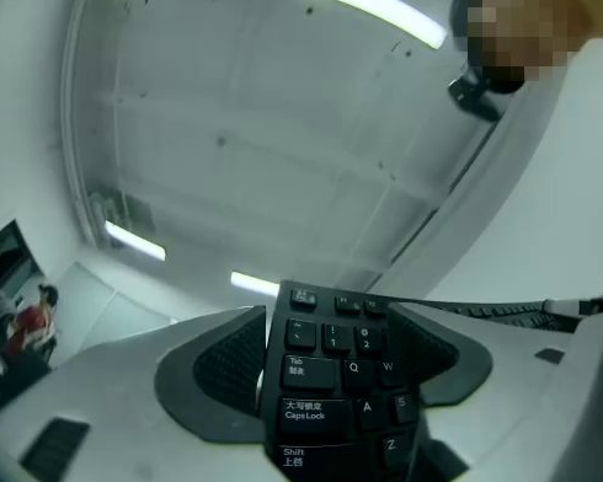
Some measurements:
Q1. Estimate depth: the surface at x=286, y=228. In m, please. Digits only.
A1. 2.82

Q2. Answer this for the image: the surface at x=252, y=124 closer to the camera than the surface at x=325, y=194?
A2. yep

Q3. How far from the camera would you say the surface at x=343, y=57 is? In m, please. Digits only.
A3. 1.25

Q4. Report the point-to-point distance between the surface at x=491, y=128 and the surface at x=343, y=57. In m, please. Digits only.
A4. 1.95

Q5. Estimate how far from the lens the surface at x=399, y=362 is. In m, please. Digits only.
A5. 0.08

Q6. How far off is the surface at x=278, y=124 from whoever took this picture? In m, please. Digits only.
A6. 1.79

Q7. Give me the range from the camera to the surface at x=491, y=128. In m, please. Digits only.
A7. 1.28

